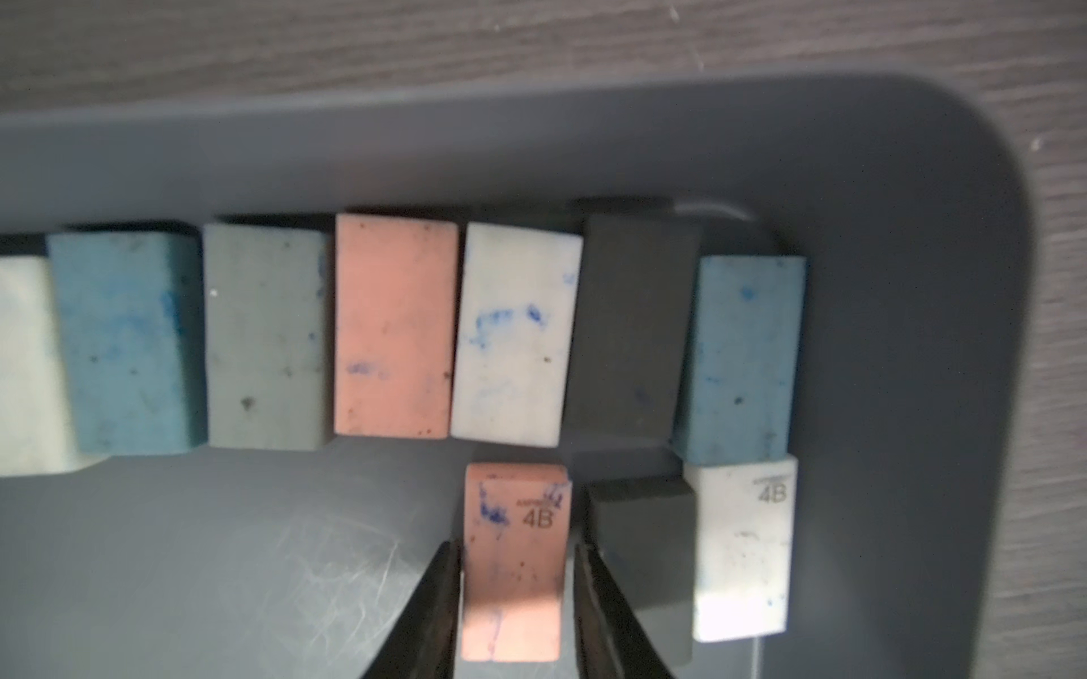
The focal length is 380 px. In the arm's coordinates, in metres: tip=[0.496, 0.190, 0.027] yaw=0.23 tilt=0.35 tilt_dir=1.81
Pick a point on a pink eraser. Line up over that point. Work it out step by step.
Pink eraser: pixel (512, 581)
Where the gripper would land: (528, 558)
Error right in the image ≈ -0.004 m
Error up in the image ≈ 0.003 m
Image right, in the arm's axes = (cos(yaw), sin(yaw)) = (cos(0.23), sin(0.23)) = (0.974, 0.228)
Image up, in the arm's axes = (-sin(yaw), cos(yaw)) = (-0.228, 0.974)
Move = error right × image right + error up × image up = -0.004 × (0.974, 0.228) + 0.003 × (-0.228, 0.974) = (-0.005, 0.002) m
New position = tip + move = (0.496, 0.190) + (-0.005, 0.002) = (0.491, 0.192) m
Distance to move = √((-0.005)² + 0.002²) = 0.005 m
Lined up to begin with (within 0.02 m)? 0.005 < 0.02, so yes
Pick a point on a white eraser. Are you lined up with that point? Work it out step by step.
White eraser: pixel (741, 547)
Where the gripper would land: (528, 558)
Error right in the image ≈ 0.052 m
Error up in the image ≈ 0.005 m
Image right, in the arm's axes = (cos(yaw), sin(yaw)) = (cos(0.23), sin(0.23)) = (0.974, 0.228)
Image up, in the arm's axes = (-sin(yaw), cos(yaw)) = (-0.228, 0.974)
Move = error right × image right + error up × image up = 0.052 × (0.974, 0.228) + 0.005 × (-0.228, 0.974) = (0.050, 0.017) m
New position = tip + move = (0.496, 0.190) + (0.050, 0.017) = (0.546, 0.207) m
Distance to move = √(0.050² + 0.017²) = 0.053 m
Lined up (within 0.02 m)? 0.053 ≥ 0.02, so no
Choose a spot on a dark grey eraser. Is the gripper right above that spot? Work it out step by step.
Dark grey eraser: pixel (642, 529)
Where the gripper would land: (528, 558)
Error right in the image ≈ 0.026 m
Error up in the image ≈ 0.010 m
Image right, in the arm's axes = (cos(yaw), sin(yaw)) = (cos(0.23), sin(0.23)) = (0.974, 0.228)
Image up, in the arm's axes = (-sin(yaw), cos(yaw)) = (-0.228, 0.974)
Move = error right × image right + error up × image up = 0.026 × (0.974, 0.228) + 0.010 × (-0.228, 0.974) = (0.023, 0.016) m
New position = tip + move = (0.496, 0.190) + (0.023, 0.016) = (0.519, 0.206) m
Distance to move = √(0.023² + 0.016²) = 0.028 m
Lined up (within 0.02 m)? 0.028 ≥ 0.02, so no
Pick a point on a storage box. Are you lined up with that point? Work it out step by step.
Storage box: pixel (205, 559)
Where the gripper would land: (528, 558)
Error right in the image ≈ -0.083 m
Error up in the image ≈ -0.002 m
Image right, in the arm's axes = (cos(yaw), sin(yaw)) = (cos(0.23), sin(0.23)) = (0.974, 0.228)
Image up, in the arm's axes = (-sin(yaw), cos(yaw)) = (-0.228, 0.974)
Move = error right × image right + error up × image up = -0.083 × (0.974, 0.228) + (-0.002) × (-0.228, 0.974) = (-0.080, -0.021) m
New position = tip + move = (0.496, 0.190) + (-0.080, -0.021) = (0.416, 0.169) m
Distance to move = √((-0.080)² + (-0.021)²) = 0.083 m
Lined up (within 0.02 m)? 0.083 ≥ 0.02, so no
